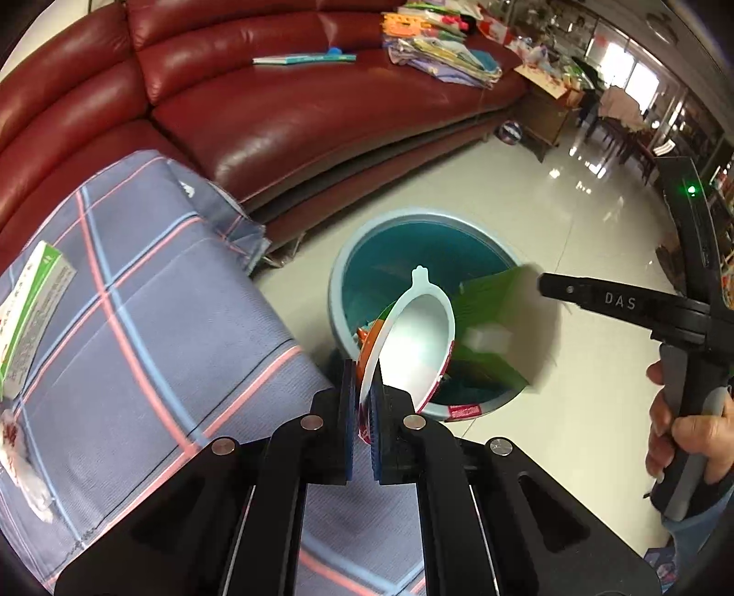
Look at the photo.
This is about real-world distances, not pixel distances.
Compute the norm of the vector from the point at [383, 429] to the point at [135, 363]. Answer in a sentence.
The actual distance between the point at [383, 429] and the point at [135, 363] is close to 17.5 centimeters.
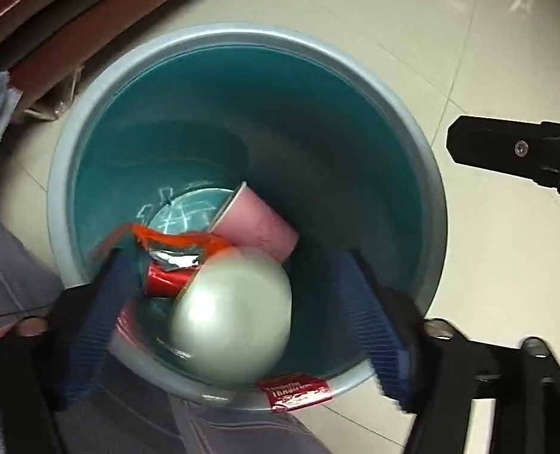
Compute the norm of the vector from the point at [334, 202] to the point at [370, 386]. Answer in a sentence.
The actual distance between the point at [334, 202] and the point at [370, 386] is close to 44.0 centimeters.
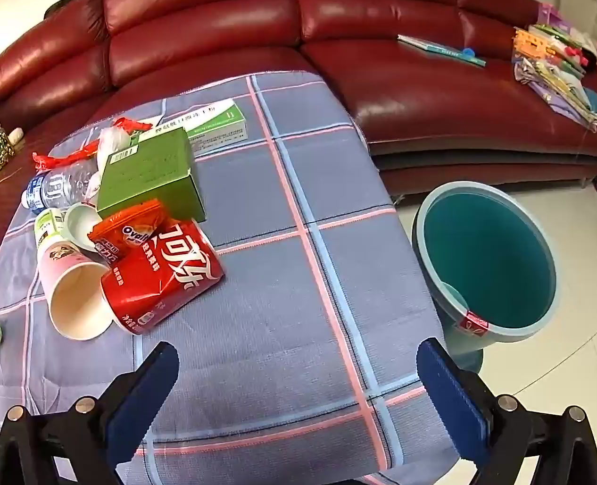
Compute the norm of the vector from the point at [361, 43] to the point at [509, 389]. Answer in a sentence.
The actual distance between the point at [361, 43] and the point at [509, 389] is close to 115.2 centimeters.
